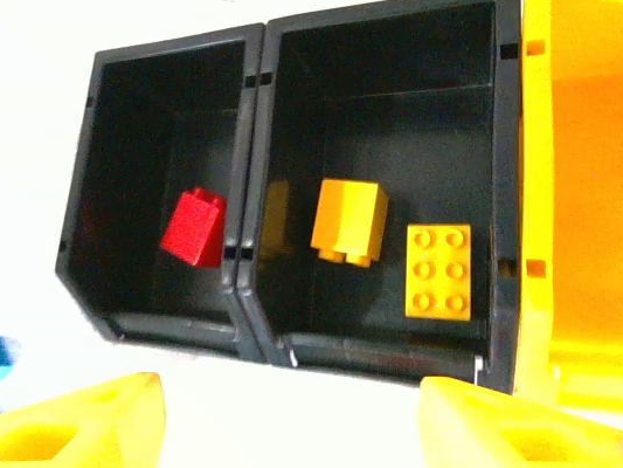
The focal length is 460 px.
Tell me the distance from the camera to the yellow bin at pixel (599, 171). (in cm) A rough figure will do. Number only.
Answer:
24
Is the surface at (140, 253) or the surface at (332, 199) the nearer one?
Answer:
surface at (332, 199)
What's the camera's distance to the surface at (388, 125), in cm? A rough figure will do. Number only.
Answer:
28
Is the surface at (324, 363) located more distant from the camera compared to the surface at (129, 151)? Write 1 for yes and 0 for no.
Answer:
0
